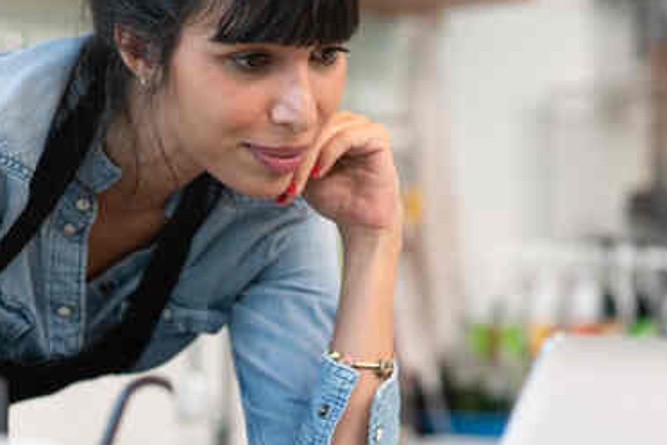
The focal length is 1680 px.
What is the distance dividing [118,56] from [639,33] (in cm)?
240

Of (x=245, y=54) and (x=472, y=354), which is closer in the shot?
(x=245, y=54)

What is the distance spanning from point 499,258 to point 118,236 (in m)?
1.95

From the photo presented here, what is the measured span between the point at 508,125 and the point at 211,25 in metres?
2.17

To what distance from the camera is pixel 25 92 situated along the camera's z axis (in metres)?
1.47

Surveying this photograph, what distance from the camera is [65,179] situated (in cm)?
150

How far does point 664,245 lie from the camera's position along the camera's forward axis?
3492mm

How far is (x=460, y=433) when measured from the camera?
10.4ft

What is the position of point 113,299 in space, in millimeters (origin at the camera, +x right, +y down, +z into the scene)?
(-216, 76, 1653)

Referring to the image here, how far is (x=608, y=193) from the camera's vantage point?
3597 mm

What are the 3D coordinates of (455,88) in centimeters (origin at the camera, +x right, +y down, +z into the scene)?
(25, -27, 343)

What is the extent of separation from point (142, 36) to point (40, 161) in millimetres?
144

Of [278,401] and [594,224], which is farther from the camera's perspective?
[594,224]

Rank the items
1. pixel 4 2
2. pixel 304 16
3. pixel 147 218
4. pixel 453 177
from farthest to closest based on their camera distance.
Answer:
pixel 453 177 → pixel 4 2 → pixel 147 218 → pixel 304 16

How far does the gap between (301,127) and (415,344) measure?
1822mm

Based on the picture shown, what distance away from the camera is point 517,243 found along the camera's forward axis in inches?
139

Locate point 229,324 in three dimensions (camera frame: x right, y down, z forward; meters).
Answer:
(-0.10, 0.10, 1.68)

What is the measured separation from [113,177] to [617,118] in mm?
2209

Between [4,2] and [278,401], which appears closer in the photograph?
[278,401]

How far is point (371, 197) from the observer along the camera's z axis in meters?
1.61

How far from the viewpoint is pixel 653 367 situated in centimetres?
95

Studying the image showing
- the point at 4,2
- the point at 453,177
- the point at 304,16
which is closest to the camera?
the point at 304,16

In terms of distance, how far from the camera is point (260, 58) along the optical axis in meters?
1.42
